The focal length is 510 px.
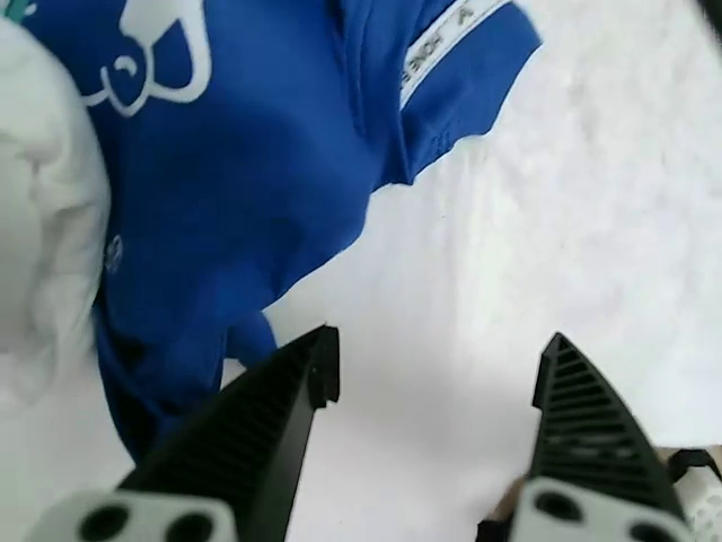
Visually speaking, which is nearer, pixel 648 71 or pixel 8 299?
pixel 8 299

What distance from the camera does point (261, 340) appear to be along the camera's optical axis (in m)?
0.22

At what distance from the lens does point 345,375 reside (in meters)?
0.24

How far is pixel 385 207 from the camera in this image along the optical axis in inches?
8.19

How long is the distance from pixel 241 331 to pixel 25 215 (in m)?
0.10

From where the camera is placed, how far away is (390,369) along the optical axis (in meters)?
0.24

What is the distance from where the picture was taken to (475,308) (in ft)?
0.74

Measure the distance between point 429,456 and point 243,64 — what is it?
0.20 metres

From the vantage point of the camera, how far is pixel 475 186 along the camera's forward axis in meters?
0.20

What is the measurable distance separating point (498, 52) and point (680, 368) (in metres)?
0.17

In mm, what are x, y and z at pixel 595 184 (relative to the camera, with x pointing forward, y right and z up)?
(202, 92, 34)

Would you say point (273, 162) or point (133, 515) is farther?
point (273, 162)

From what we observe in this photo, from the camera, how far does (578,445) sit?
0.287 feet

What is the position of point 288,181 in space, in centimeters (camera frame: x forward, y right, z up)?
(13.9, -2.0, 2.4)

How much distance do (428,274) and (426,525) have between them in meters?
0.15

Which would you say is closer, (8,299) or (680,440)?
(8,299)

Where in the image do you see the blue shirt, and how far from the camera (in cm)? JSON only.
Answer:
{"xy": [248, 168], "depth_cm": 13.7}

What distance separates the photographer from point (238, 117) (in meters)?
0.13
